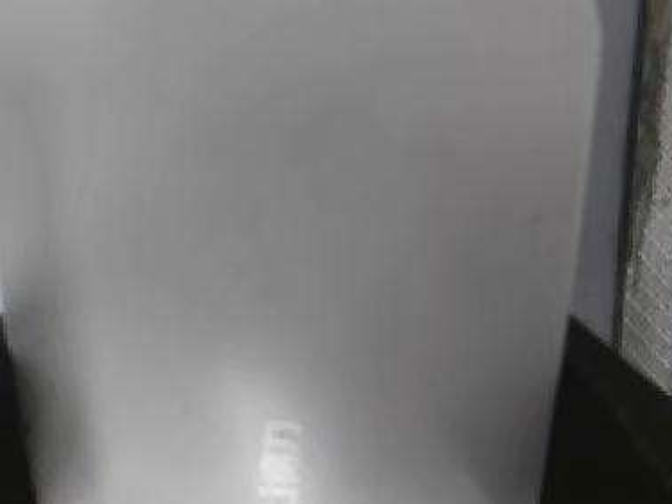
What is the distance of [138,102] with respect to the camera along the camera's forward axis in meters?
0.082

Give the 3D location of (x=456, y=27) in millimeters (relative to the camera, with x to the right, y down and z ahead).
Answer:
(11, -20, 79)

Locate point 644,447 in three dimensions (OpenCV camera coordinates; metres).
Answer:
(0.028, 0.018, 0.085)

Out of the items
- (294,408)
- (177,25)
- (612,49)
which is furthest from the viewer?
(612,49)

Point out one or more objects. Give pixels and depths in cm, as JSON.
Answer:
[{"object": "eraser", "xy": [285, 254], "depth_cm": 9.0}]

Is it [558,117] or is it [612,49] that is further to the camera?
[612,49]

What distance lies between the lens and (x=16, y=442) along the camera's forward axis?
0.317 ft

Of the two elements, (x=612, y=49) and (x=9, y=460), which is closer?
(x=9, y=460)

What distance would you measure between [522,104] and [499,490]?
0.151 ft

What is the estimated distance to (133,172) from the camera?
0.085 m

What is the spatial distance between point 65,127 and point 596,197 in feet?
0.273

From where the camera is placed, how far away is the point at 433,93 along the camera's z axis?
82 mm

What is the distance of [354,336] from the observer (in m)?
0.094

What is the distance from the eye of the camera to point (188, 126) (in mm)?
83

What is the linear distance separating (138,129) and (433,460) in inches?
1.97

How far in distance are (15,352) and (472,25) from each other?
60 millimetres

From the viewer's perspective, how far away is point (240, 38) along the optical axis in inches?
3.11

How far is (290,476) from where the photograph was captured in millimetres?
103
